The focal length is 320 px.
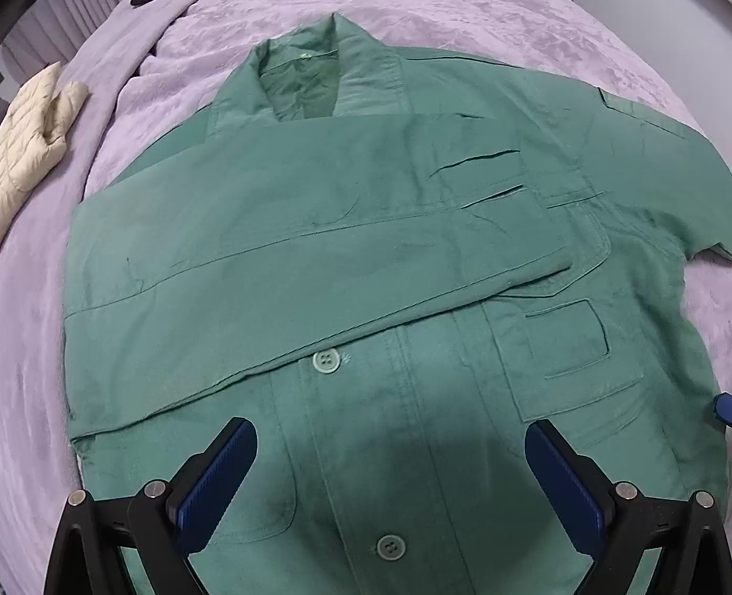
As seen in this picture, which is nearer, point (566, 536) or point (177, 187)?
point (566, 536)

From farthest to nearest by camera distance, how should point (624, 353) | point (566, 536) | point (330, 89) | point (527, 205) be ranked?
point (330, 89) → point (527, 205) → point (624, 353) → point (566, 536)

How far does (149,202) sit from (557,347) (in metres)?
0.318

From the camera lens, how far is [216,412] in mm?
169

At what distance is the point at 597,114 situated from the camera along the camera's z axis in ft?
0.696

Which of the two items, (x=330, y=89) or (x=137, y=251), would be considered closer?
(x=137, y=251)

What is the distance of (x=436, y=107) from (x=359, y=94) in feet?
0.210

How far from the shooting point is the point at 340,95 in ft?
0.775

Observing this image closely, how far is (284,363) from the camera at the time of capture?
177 millimetres

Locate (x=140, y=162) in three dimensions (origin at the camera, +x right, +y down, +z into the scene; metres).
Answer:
(-0.214, -0.132, 0.233)

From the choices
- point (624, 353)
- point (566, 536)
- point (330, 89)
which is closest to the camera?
point (566, 536)

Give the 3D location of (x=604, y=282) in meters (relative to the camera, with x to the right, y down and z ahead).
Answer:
(0.162, -0.014, 0.179)

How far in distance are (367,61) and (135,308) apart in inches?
10.67

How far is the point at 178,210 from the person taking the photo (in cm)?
21.2

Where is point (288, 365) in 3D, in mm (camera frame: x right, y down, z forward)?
(-44, 38, 177)

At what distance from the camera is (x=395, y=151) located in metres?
0.219

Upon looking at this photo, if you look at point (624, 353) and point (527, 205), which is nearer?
point (624, 353)

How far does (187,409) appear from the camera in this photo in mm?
171

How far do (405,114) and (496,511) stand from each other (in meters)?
0.278

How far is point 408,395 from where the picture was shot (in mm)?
167

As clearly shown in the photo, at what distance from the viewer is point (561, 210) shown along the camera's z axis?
19.7 centimetres

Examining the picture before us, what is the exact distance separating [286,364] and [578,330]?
179mm

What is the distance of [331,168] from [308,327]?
114 mm
